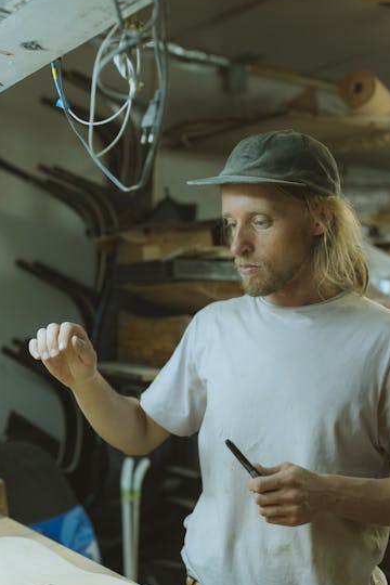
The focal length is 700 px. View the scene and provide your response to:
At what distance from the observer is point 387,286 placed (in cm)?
307

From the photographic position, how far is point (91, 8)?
1.03 m

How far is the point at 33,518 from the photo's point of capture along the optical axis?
2470mm

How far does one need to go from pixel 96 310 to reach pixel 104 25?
2.31m

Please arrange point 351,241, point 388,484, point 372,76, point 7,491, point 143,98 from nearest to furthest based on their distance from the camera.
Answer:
point 388,484 < point 351,241 < point 7,491 < point 372,76 < point 143,98

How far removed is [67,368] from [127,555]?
1.55 metres

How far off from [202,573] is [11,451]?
1.38 meters

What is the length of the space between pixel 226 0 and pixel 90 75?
0.81 meters

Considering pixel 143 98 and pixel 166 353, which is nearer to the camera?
pixel 166 353

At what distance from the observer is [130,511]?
2.93 metres

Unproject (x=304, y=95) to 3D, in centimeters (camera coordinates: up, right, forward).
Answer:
(89, 50, 320)

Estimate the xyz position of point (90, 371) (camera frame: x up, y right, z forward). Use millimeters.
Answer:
(-171, -228, 1514)

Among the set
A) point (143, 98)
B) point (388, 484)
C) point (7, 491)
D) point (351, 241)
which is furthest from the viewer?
point (143, 98)

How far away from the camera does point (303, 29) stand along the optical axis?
3361 mm

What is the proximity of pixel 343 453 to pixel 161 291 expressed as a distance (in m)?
1.81

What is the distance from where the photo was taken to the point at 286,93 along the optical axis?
4195mm

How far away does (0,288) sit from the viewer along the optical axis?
3.36m

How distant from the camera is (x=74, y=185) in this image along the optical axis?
11.3ft

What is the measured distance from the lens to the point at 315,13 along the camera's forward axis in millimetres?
3149

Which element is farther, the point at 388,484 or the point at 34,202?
the point at 34,202

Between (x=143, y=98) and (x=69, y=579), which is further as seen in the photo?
(x=143, y=98)

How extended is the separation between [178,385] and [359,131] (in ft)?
6.95

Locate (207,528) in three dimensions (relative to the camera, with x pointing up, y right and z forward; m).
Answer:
(-0.49, 0.03, 1.44)
